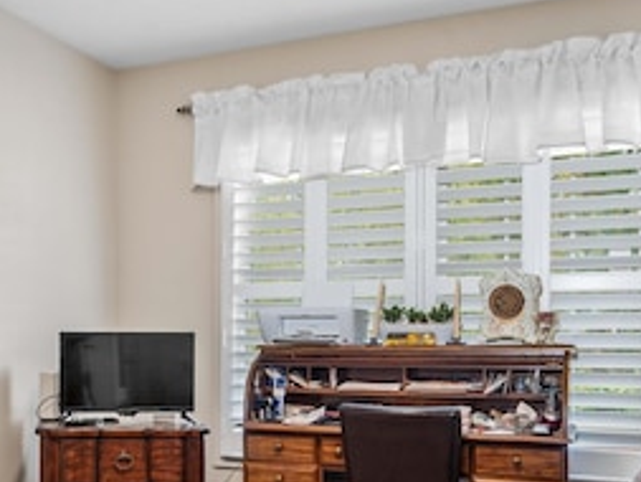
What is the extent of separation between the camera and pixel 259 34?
4.15 meters

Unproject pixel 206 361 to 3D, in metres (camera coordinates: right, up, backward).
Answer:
(-0.56, -0.59, -4.27)

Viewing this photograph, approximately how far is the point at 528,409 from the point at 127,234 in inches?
82.4

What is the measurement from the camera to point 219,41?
4205mm

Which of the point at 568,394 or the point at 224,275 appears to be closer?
the point at 568,394

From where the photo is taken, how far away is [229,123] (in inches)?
167

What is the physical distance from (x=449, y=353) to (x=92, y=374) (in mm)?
1451

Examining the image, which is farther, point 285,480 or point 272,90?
point 272,90

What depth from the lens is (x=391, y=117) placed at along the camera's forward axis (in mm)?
4045

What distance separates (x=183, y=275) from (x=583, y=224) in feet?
5.91

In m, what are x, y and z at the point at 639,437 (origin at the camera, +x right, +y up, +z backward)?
(1.23, -0.78, -3.69)

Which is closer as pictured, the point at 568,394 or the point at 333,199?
the point at 568,394

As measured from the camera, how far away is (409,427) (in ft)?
10.6

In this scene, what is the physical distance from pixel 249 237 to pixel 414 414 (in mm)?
1405

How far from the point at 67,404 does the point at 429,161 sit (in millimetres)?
1852

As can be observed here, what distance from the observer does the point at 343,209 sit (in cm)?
415

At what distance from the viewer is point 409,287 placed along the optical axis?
403 cm

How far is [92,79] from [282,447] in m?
2.04

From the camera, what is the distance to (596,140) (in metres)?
3.77

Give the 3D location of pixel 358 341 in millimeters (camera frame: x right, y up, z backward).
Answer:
(148, -424, -3771)

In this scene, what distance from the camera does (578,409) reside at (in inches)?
148
